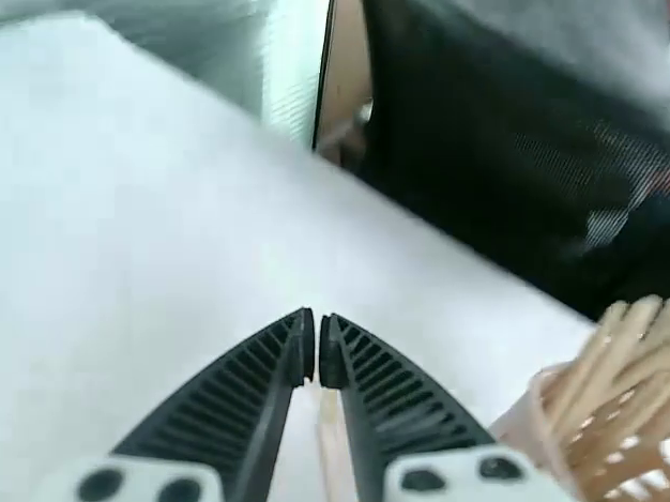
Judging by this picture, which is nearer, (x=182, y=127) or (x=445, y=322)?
(x=445, y=322)

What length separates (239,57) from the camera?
0.908 metres

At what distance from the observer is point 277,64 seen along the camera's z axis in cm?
99.4

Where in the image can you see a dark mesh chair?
(508, 156)

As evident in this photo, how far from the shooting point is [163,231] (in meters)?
0.394

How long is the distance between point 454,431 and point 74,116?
0.492 metres

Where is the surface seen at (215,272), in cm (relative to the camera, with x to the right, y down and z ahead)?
(-9.2, 1.7, 37.6)

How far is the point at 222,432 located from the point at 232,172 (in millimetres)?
386

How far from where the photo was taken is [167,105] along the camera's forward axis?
0.503 meters

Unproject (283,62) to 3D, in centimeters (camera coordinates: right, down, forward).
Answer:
(-10.7, -38.8, 100.0)

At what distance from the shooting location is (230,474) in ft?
0.265

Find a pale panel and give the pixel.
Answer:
(274, 71)

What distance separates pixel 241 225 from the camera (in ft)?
1.352

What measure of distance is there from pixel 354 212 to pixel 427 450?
1.210ft

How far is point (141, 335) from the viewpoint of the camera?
1.090ft

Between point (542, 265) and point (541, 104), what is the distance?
0.203m

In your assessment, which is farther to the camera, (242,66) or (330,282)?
(242,66)

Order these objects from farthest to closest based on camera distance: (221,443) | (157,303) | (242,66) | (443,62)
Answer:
(242,66)
(443,62)
(157,303)
(221,443)

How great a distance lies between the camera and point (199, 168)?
1.474ft
